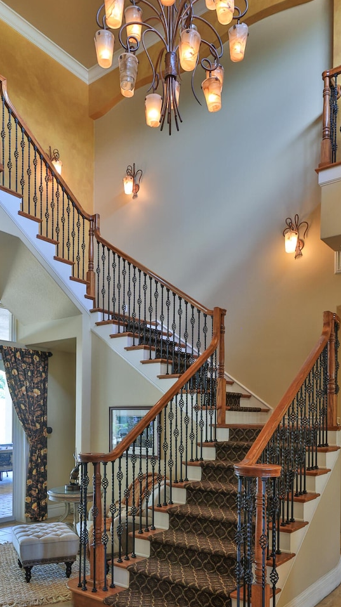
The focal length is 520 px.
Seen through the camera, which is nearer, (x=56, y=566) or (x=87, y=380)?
(x=56, y=566)

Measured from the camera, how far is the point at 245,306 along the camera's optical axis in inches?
269

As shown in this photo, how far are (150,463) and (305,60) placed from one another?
5.38m

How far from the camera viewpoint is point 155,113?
169 inches

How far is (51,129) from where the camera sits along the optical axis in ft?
28.1

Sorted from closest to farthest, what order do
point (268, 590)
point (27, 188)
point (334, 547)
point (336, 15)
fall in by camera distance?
point (268, 590) → point (334, 547) → point (336, 15) → point (27, 188)

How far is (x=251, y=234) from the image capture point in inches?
271

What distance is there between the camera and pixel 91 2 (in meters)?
7.76

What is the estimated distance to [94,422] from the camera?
6798mm

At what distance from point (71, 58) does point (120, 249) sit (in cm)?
346

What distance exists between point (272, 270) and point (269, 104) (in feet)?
7.30

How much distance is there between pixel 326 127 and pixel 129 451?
4430 millimetres

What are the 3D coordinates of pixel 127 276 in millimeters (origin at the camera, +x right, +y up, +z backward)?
(-682, 427, -8286)

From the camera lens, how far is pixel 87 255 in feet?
28.4

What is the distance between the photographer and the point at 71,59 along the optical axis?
29.3ft

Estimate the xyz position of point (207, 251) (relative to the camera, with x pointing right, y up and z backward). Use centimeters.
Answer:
(52, 73, -733)

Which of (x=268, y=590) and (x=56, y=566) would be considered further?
(x=56, y=566)

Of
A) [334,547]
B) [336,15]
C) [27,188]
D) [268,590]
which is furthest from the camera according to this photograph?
[27,188]

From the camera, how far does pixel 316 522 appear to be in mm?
4251

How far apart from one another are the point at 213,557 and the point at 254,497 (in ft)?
2.78

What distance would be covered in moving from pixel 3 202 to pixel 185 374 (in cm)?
279

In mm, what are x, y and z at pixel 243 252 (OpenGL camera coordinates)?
(971, 685, -6927)

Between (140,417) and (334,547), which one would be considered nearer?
(334,547)
